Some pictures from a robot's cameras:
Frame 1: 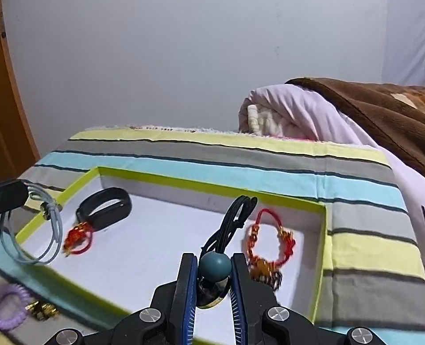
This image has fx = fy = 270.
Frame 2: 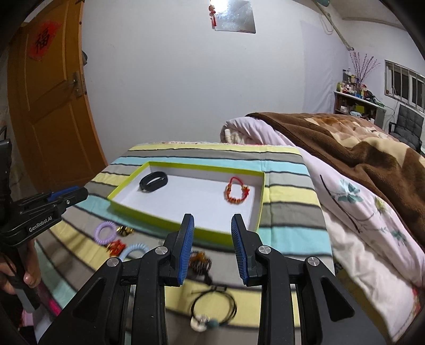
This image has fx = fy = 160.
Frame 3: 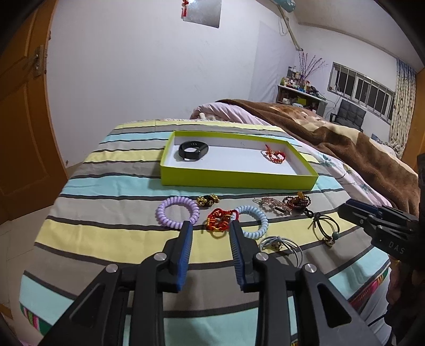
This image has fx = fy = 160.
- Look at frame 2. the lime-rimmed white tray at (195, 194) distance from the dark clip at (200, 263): 14.9 cm
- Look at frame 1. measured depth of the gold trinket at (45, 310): 17.5 cm
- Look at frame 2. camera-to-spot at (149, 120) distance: 123.2 cm
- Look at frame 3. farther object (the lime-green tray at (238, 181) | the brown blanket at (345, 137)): The brown blanket
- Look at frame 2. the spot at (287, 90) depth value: 137.0 cm
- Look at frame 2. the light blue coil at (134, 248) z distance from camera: 21.3 cm
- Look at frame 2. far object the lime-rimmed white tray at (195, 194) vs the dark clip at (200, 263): The lime-rimmed white tray
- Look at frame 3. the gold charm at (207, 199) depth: 21.6 cm
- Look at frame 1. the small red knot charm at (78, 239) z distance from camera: 25.1 cm
